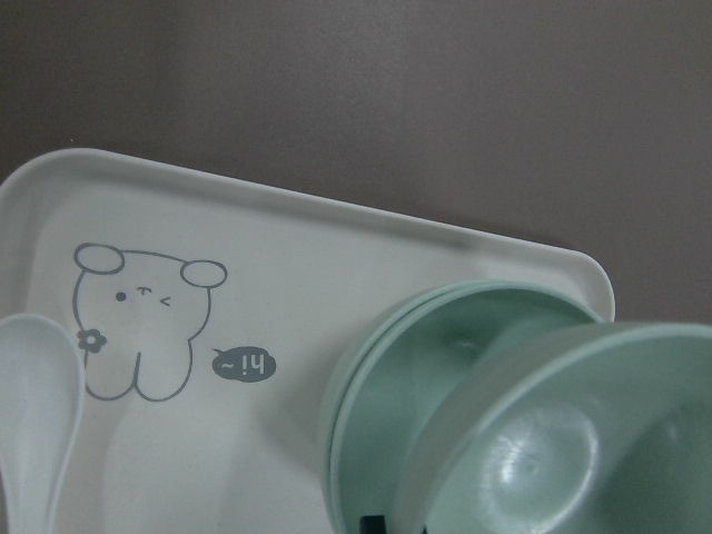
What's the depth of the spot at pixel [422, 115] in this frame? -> 26.2cm
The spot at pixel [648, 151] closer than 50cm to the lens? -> yes
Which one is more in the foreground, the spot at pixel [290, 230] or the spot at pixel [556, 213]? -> the spot at pixel [290, 230]
